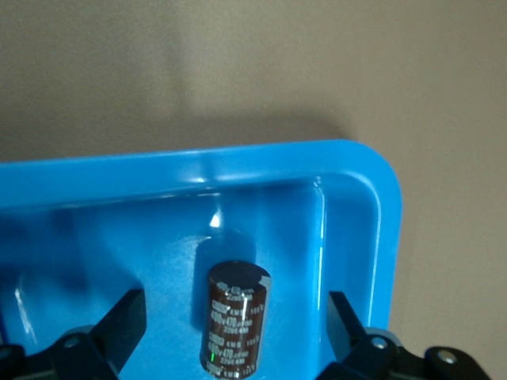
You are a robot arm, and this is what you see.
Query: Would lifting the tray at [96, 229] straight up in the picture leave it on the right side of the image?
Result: no
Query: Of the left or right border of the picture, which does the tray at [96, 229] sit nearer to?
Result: left
